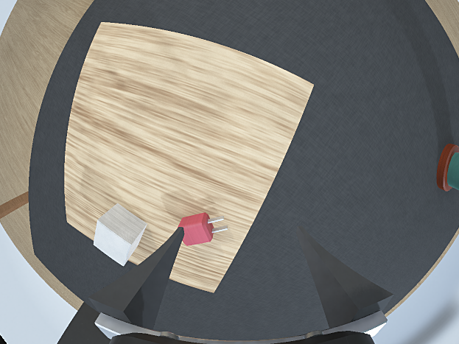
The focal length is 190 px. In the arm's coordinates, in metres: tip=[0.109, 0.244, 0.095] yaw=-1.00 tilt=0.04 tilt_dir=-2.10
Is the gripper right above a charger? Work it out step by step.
Charger: pixel (200, 228)
Where the gripper would land: (238, 181)
Offset right in the image ≈ -0.039 m
Offset up in the image ≈ -0.040 m
Image right, in the arm's axes = (cos(yaw), sin(yaw)) = (cos(-1.00), sin(-1.00)) = (0.540, -0.841)
Image up, in the arm's axes = (-sin(yaw), cos(yaw)) = (0.841, 0.540)
Move = offset right * image right + offset up * image up = -0.039 * (0.540, -0.841) + (-0.040) * (0.841, 0.540) = (-0.055, 0.011) m
Target = tip + move = (0.109, 0.244) + (-0.055, 0.011) = (0.054, 0.255) m
Distance to move = sqrt((-0.055)^2 + 0.011^2) = 0.056 m
Lined up (within 0.02 m)? 0.056 >= 0.02, so no
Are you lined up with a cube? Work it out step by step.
Cube: pixel (118, 233)
Where the gripper would land: (238, 181)
Offset right in the image ≈ -0.128 m
Offset up in the image ≈ -0.046 m
Image right, in the arm's axes = (cos(yaw), sin(yaw)) = (cos(-1.00), sin(-1.00)) = (0.540, -0.841)
Image up, in the arm's axes = (-sin(yaw), cos(yaw)) = (0.841, 0.540)
Move = offset right * image right + offset up * image up = -0.128 * (0.540, -0.841) + (-0.046) * (0.841, 0.540) = (-0.108, 0.083) m
Target = tip + move = (0.109, 0.244) + (-0.108, 0.083) = (0.001, 0.327) m
Distance to move = sqrt((-0.108)^2 + 0.083^2) = 0.136 m
Lined up (within 0.02 m)? 0.136 >= 0.02, so no
